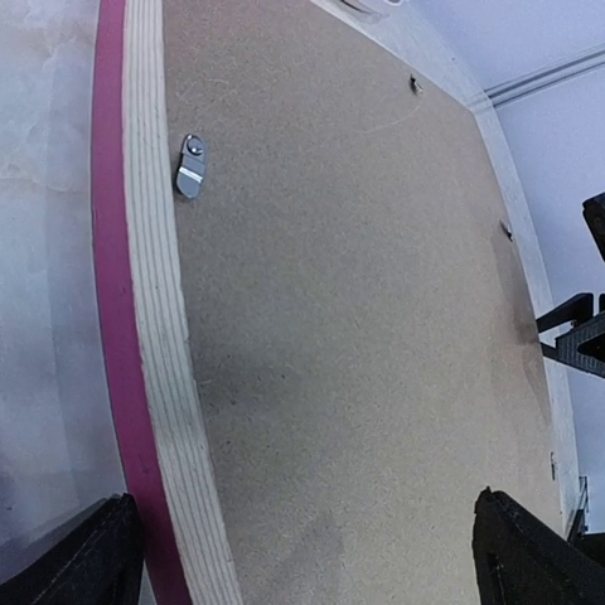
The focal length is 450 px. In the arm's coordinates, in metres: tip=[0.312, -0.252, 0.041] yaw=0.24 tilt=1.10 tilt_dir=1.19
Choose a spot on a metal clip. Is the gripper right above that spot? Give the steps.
Metal clip: at (190, 173)
Spot straight below the gripper: (239, 515)
Offset right in the image: about -0.024 m
Offset up in the image: about 0.093 m
Image right, in the arm's axes = (cos(yaw), sin(yaw)) = (cos(0.24), sin(0.24)) = (0.971, 0.238)
Image up, in the arm's axes = (-sin(yaw), cos(yaw)) = (-0.238, 0.971)
Move = offset right * image right + offset up * image up = -0.024 * (0.971, 0.238) + 0.093 * (-0.238, 0.971) = (-0.045, 0.085) m
New position = tip + move = (0.312, -0.252) + (-0.045, 0.085) = (0.267, -0.167) m
Distance to move = sqrt((-0.045)^2 + 0.085^2) = 0.096 m
Lined up (within 0.02 m)? 0.096 >= 0.02, so no
